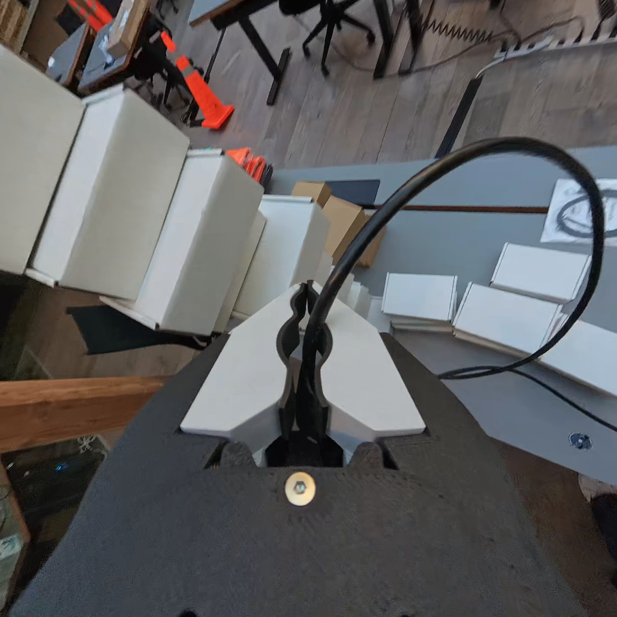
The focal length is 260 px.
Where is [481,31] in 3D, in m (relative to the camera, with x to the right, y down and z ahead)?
(1.052, -1.681, 1.574)

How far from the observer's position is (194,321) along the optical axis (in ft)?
0.741

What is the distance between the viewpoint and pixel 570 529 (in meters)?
1.026

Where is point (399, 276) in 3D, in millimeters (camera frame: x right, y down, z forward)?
(228, -81, 650)

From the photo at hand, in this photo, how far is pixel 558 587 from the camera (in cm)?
4.2

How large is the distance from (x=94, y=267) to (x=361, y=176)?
95.0 cm

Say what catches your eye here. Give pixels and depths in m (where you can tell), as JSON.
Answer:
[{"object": "black cable", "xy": [494, 147]}, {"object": "grey table", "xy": [500, 407], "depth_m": 0.627}, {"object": "orange cone", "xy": [200, 90], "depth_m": 2.483}]

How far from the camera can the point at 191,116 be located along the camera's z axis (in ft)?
9.983

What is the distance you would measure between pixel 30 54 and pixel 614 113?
787.4 cm

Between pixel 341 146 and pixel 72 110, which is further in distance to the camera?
pixel 341 146

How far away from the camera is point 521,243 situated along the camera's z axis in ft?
2.199

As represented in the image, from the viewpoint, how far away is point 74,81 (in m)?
3.086

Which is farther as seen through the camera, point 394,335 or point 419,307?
point 394,335

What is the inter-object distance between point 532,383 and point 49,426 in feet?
4.838

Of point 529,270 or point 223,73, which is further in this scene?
point 223,73

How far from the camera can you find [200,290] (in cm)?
22.2

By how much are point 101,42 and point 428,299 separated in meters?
4.223

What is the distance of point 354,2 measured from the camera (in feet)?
6.373
